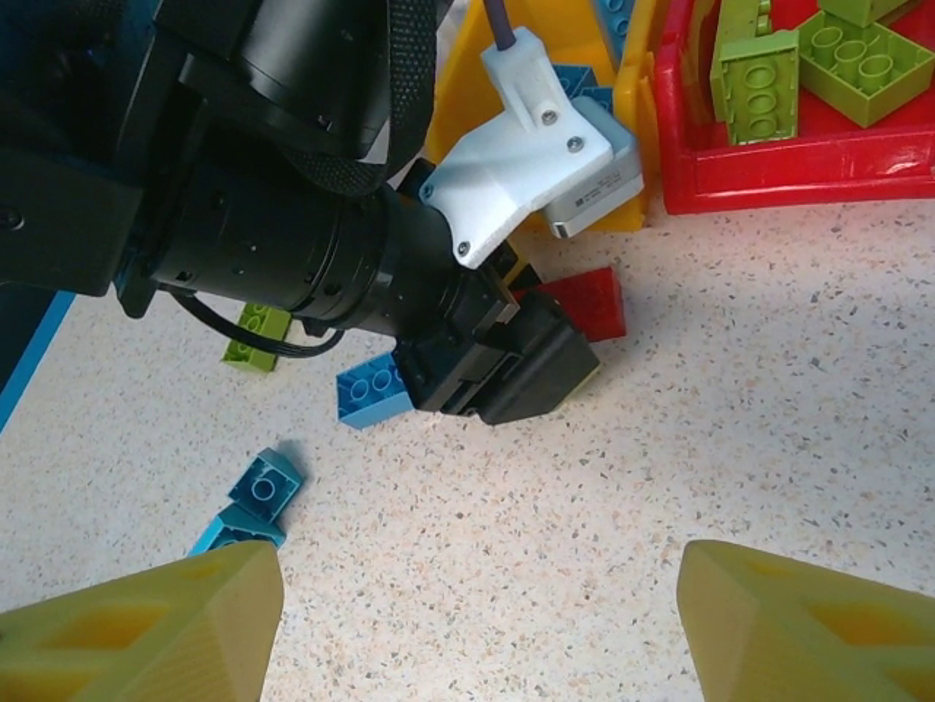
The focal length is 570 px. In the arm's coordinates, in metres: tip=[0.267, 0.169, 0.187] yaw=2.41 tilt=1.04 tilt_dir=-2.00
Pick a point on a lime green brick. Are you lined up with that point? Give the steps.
Lime green brick: at (757, 66)
Spot straight below the gripper: (680, 629)
Error right in the image: about 0.085 m
Error up in the image: about 0.216 m
Image right, in the arm's axes = (cos(yaw), sin(yaw)) = (cos(2.41), sin(2.41)) = (-0.744, 0.668)
Image up, in the arm's axes = (-sin(yaw), cos(yaw)) = (-0.668, -0.744)
Move = error right * image right + error up * image up = 0.085 * (-0.744, 0.668) + 0.216 * (-0.668, -0.744) = (-0.208, -0.104) m
Target = tip + move = (0.267, 0.169) + (-0.208, -0.104) = (0.059, 0.065) m
Length of the move = sqrt((-0.208)^2 + (-0.104)^2) = 0.233 m
Lined up (within 0.02 m)? 0.233 >= 0.02, so no
